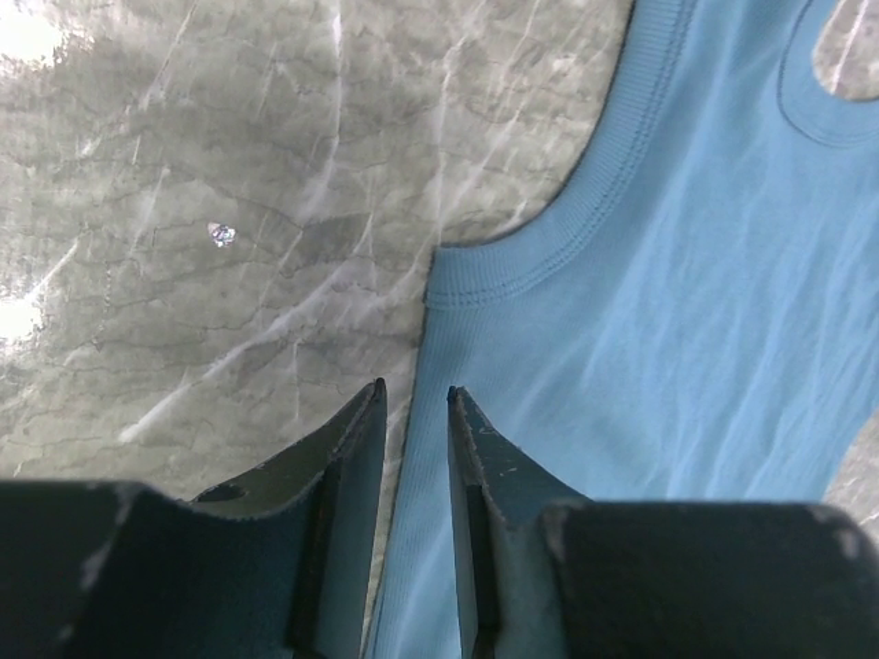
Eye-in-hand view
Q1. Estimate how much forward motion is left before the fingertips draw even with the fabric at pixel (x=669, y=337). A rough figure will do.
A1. 0.08 meters.

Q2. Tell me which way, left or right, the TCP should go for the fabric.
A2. Right.

